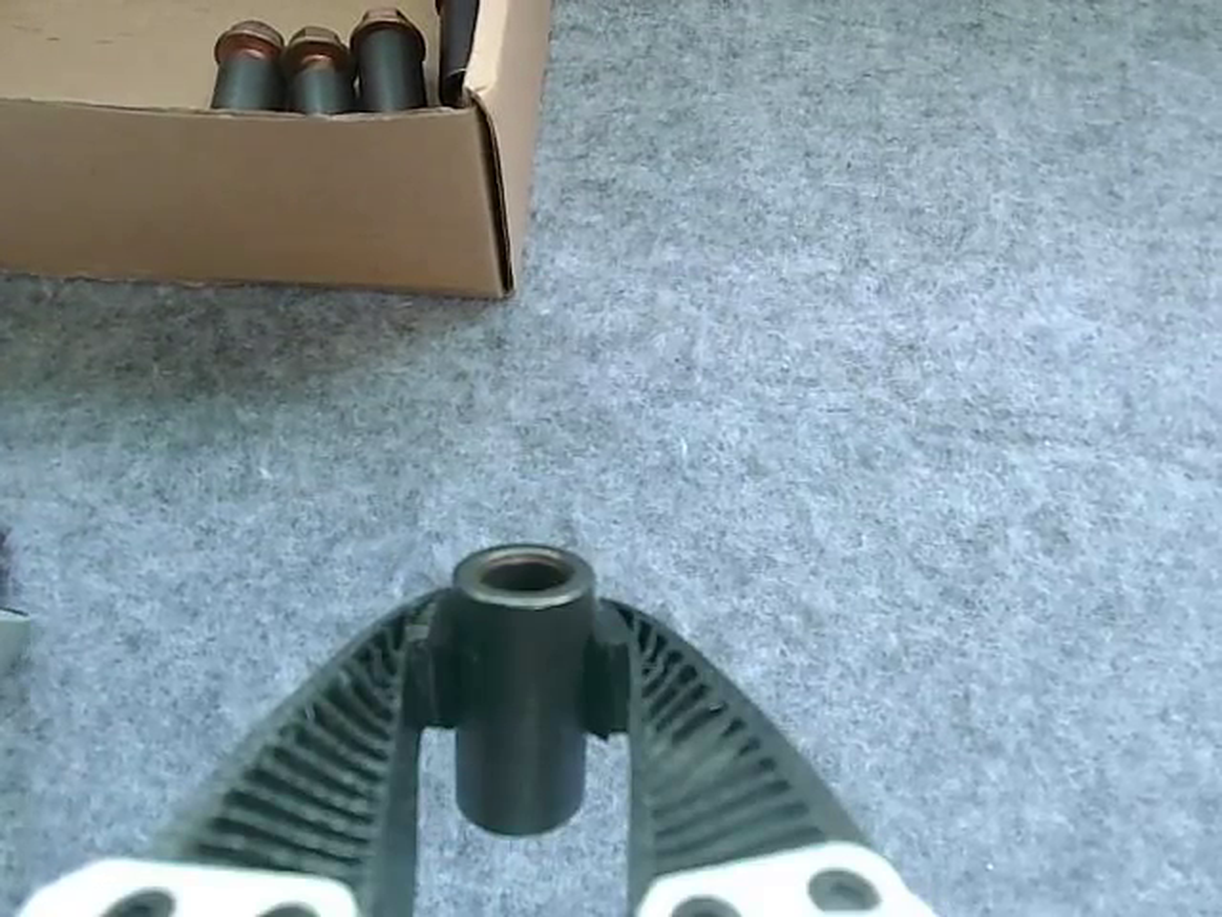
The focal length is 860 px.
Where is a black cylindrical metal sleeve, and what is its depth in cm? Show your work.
Pixel: (520, 602)
Edge pixels: (459, 689), (581, 689)
Size in the image = 581 - 459 = 122 px
Physical size ~ 1.6 cm
Depth = focal length * physical size / size in the image = 860 * 1.6 / 122 = 11.3 cm
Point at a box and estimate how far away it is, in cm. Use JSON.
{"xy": [128, 182], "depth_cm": 17.6}
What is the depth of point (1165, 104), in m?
0.241
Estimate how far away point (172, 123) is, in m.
0.159
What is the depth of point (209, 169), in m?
0.171
